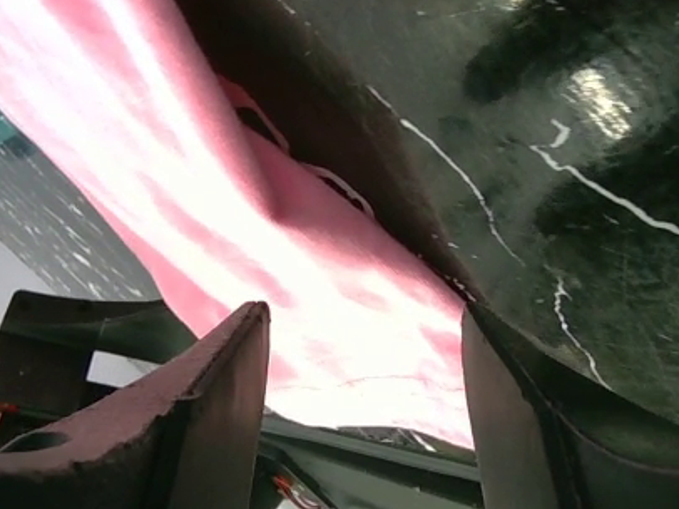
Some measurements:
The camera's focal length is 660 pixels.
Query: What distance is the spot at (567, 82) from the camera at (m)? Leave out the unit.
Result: 0.106
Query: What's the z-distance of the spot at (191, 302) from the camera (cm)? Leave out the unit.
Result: 29.3
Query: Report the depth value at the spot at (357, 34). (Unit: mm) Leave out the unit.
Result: 131
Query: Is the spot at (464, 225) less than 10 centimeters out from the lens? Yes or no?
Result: no
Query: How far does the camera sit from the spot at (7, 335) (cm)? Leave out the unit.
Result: 35.3
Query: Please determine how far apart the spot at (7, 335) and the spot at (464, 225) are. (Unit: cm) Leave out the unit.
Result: 28.8
